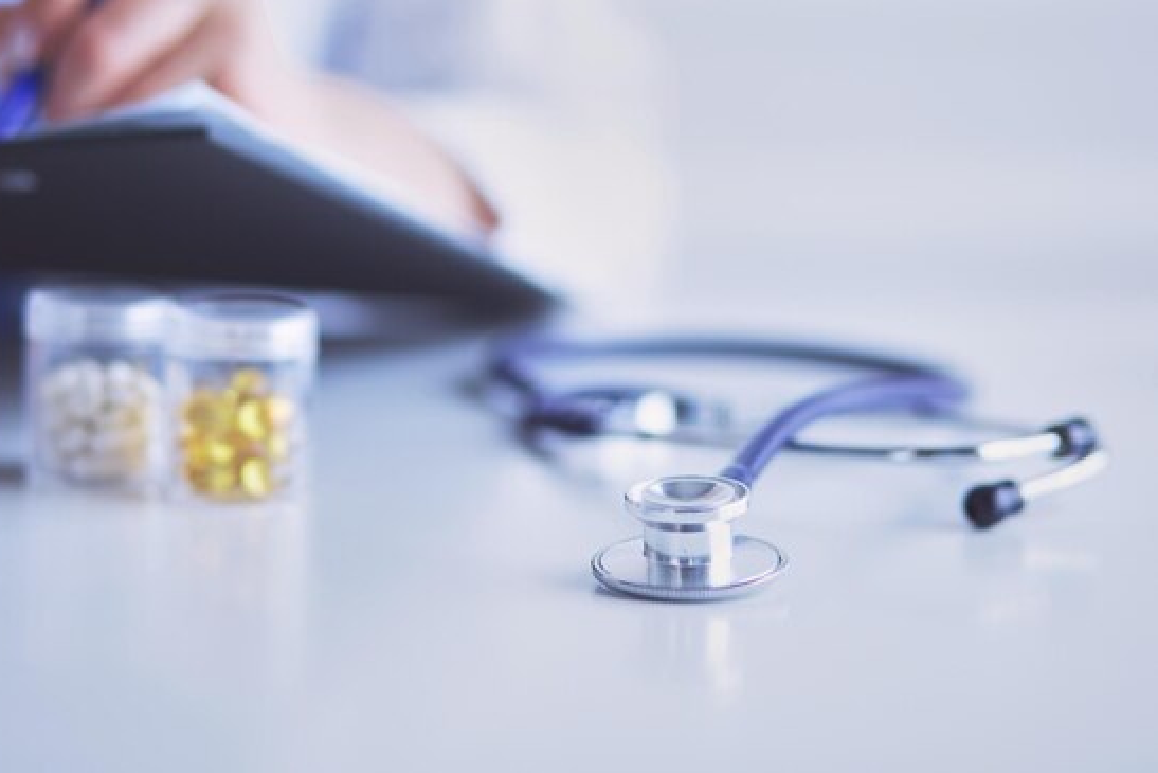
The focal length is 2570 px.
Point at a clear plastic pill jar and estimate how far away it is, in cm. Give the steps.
Location: (96, 384)
Edge pixels: (92, 286), (100, 483)
Size in pixels = sqrt((100 - 92)^2 + (483 - 286)^2) = 197 px
Physical size ≈ 5.5 cm
Depth = focal length * physical size / size in pixels = 2570 * 5.5 / 197 = 71.8 cm
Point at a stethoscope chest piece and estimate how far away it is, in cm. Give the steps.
Location: (689, 543)
Edge pixels: (598, 551), (780, 549)
Size in pixels = sqrt((780 - 598)^2 + (551 - 549)^2) = 182 px
Physical size ≈ 4.4 cm
Depth = focal length * physical size / size in pixels = 2570 * 4.4 / 182 = 62.1 cm
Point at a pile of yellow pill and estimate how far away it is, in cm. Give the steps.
Location: (236, 437)
Edge pixels: (219, 498), (255, 369)
Size in pixels = sqrt((255 - 219)^2 + (498 - 369)^2) = 134 px
Physical size ≈ 3.6 cm
Depth = focal length * physical size / size in pixels = 2570 * 3.6 / 134 = 69.0 cm
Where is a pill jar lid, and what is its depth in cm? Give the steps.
Location: (242, 327)
Edge pixels: (170, 325), (316, 331)
Size in pixels = sqrt((316 - 170)^2 + (331 - 325)^2) = 146 px
Physical size ≈ 4.0 cm
Depth = focal length * physical size / size in pixels = 2570 * 4.0 / 146 = 70.4 cm
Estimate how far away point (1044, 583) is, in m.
0.63
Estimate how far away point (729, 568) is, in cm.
62.0
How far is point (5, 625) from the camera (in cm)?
59.4
